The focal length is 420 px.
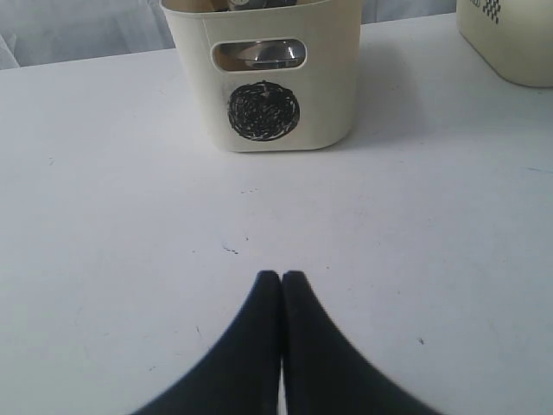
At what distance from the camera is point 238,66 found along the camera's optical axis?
372 millimetres

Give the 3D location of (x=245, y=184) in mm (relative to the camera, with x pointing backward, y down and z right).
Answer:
(-396, -4, -27)

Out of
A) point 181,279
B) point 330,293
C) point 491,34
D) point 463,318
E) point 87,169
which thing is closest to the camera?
point 463,318

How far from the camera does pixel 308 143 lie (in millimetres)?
416

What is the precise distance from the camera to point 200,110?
412 millimetres

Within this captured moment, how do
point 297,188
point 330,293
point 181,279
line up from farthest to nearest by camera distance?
point 297,188, point 181,279, point 330,293

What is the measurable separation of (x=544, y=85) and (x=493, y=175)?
0.165m

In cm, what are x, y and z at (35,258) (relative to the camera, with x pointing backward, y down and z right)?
(-35.0, 5.7, -19.5)

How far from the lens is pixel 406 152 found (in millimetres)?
406

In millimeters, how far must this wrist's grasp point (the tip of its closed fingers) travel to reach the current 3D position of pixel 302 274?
185

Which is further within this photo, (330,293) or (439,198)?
(439,198)

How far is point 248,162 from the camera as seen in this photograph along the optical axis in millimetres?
424

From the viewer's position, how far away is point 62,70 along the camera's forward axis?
66.7 cm

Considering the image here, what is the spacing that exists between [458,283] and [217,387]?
258mm

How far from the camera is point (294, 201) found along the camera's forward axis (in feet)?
1.211

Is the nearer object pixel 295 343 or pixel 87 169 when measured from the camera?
pixel 295 343

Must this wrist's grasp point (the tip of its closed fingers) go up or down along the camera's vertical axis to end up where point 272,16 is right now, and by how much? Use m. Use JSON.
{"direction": "up", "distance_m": 0.163}

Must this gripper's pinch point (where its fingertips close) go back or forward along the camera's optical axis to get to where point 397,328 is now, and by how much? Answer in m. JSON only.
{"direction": "forward", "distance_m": 0.144}

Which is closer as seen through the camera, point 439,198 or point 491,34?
point 439,198

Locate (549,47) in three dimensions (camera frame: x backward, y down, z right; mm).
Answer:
(-422, -139, 270)

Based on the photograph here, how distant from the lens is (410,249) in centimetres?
31.3

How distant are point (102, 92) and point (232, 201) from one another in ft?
1.049

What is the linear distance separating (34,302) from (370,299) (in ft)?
0.790

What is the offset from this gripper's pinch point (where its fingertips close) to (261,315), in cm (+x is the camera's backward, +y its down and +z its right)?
(2.9, -0.5, -0.5)

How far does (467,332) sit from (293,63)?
241 millimetres

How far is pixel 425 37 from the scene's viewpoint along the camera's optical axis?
60.7cm

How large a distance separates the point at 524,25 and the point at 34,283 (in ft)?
1.642
